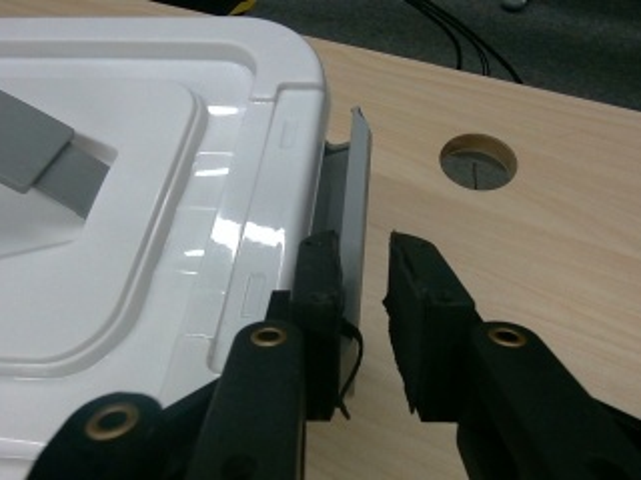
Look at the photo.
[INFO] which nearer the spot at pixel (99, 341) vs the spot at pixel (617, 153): The spot at pixel (99, 341).
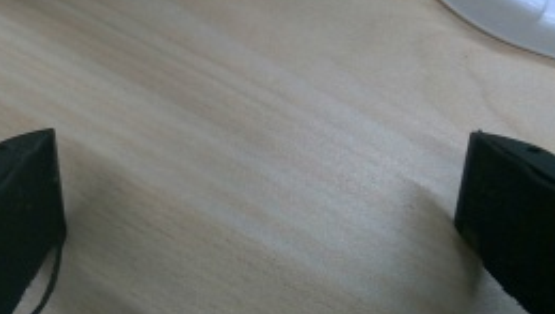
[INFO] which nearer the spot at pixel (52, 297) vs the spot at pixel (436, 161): The spot at pixel (52, 297).
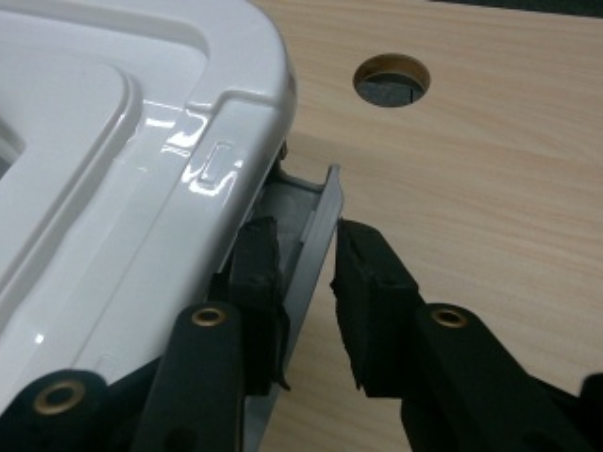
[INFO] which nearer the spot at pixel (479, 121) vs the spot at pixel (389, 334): The spot at pixel (389, 334).
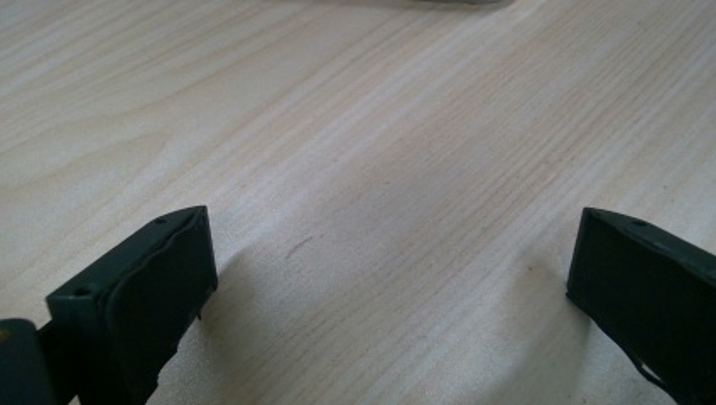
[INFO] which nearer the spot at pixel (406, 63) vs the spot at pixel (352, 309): The spot at pixel (352, 309).
